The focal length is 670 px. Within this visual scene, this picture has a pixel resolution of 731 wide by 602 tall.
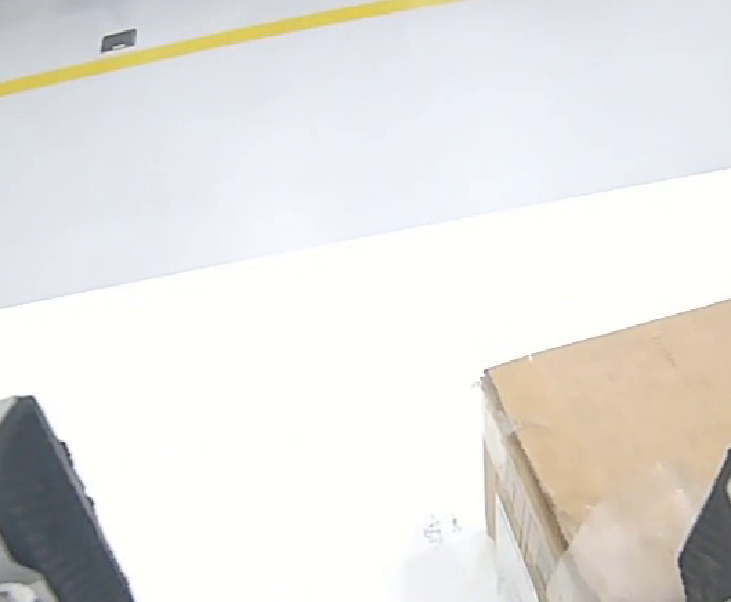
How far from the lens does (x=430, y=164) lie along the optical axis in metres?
1.707

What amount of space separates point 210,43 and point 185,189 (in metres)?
0.738

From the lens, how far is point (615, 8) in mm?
2119

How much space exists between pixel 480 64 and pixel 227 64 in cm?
76.8

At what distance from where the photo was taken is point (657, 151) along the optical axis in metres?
1.646

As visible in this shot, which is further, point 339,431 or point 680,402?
point 339,431

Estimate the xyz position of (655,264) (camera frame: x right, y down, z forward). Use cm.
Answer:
(22.8, -2.9, 52.0)

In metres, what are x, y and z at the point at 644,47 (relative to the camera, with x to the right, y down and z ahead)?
(0.787, -0.711, 1.954)

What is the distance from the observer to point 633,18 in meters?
2.066

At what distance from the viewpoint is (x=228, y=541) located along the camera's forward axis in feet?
1.345

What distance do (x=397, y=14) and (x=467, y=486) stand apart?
6.880 ft

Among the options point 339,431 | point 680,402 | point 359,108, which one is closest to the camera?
point 680,402

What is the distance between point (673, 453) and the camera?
0.236m

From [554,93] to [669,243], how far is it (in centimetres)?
144.1

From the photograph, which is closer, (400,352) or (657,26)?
(400,352)

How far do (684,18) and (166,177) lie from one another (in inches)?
61.56

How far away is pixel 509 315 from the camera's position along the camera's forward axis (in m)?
0.506

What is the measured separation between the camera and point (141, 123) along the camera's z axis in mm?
2002

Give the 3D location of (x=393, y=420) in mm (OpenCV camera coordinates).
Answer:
(19, 83, 458)

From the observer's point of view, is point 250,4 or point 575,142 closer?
point 575,142

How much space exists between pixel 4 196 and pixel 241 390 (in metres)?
1.651

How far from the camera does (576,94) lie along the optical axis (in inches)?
72.30

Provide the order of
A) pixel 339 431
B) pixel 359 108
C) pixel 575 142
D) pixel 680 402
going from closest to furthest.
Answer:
1. pixel 680 402
2. pixel 339 431
3. pixel 575 142
4. pixel 359 108
